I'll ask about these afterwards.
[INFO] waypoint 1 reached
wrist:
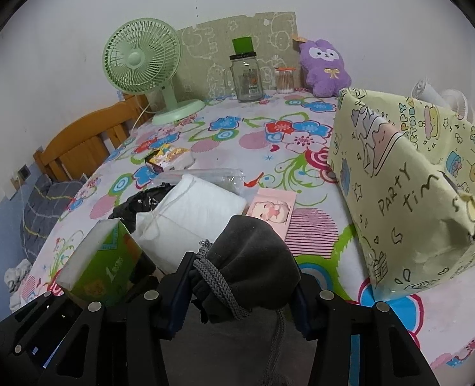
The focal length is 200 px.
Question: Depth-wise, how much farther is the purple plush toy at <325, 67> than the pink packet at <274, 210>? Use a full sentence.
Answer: The range offset of the purple plush toy at <325, 67> beyond the pink packet at <274, 210> is 24.8 cm.

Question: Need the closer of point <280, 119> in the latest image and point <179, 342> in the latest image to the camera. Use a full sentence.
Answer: Of point <280, 119> in the latest image and point <179, 342> in the latest image, the lower depth value goes to point <179, 342> in the latest image.

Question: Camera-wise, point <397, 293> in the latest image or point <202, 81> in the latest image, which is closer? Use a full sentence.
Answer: Looking at point <397, 293> in the latest image and point <202, 81> in the latest image, what sits nearer the lens is point <397, 293> in the latest image.

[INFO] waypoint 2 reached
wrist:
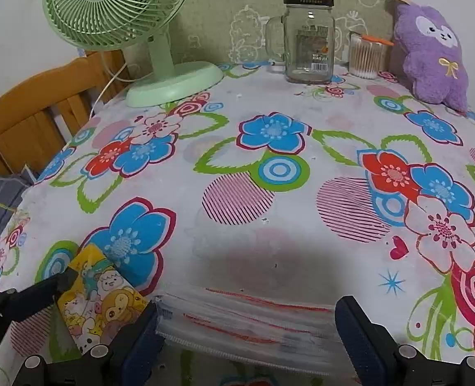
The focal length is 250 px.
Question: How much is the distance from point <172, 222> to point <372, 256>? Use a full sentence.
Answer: In the real scene, point <172, 222> and point <372, 256> are separated by 13.8 cm, point to point.

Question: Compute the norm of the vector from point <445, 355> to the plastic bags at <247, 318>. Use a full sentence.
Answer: The segment joining point <445, 355> and the plastic bags at <247, 318> has a length of 11.9 cm.

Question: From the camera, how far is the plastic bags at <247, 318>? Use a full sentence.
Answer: Relative to the camera, the plastic bags at <247, 318> sit at a depth of 11.1 cm.

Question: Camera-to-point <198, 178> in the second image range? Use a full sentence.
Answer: The distance between the camera and point <198, 178> in the second image comes out to 21.2 cm.

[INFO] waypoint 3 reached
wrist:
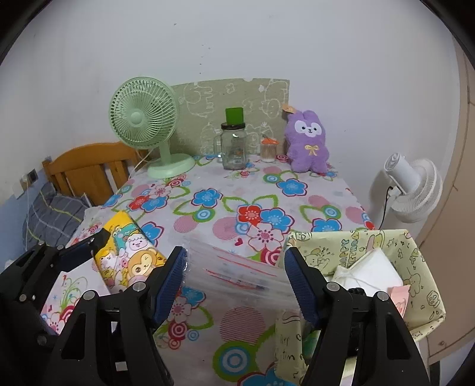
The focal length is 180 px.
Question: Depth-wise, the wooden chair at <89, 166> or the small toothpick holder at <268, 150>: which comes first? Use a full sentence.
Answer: Looking at the wooden chair at <89, 166> and the small toothpick holder at <268, 150>, what sits nearer the lens is the small toothpick holder.

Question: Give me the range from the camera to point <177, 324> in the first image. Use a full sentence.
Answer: Relative to the camera, point <177, 324> in the first image sits at a depth of 6.6 cm.

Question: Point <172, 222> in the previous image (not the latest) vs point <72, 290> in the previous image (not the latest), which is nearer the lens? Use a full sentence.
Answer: Between point <172, 222> in the previous image (not the latest) and point <72, 290> in the previous image (not the latest), the one that comes first in depth is point <72, 290> in the previous image (not the latest).

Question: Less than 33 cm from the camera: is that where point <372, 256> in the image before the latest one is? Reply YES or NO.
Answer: YES

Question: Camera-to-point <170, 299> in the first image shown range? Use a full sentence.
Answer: Relative to the camera, point <170, 299> in the first image shown sits at a depth of 7.0 cm.

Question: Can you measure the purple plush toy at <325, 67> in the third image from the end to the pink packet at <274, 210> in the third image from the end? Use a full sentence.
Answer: Taking depth into account, the purple plush toy at <325, 67> in the third image from the end and the pink packet at <274, 210> in the third image from the end are 48.1 cm apart.

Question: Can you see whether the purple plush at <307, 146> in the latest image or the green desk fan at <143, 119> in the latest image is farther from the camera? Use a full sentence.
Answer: Given the purple plush at <307, 146> in the latest image and the green desk fan at <143, 119> in the latest image, the farther one from the lens is the purple plush.

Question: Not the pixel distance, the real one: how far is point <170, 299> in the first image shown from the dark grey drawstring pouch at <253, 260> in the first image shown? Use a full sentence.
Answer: The real-world distance between point <170, 299> in the first image shown and the dark grey drawstring pouch at <253, 260> in the first image shown is approximately 4.2 cm.

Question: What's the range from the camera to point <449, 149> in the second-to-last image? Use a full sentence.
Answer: The estimated depth of point <449, 149> in the second-to-last image from the camera is 21.4 cm.

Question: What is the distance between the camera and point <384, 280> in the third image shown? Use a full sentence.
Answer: Along the camera's viewing axis, point <384, 280> in the third image shown is 15.0 cm out.

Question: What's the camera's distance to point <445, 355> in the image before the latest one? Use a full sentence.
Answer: Point <445, 355> in the image before the latest one sits 8.2 cm from the camera.

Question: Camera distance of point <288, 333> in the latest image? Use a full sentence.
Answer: The camera is separated from point <288, 333> in the latest image by 11.8 cm.

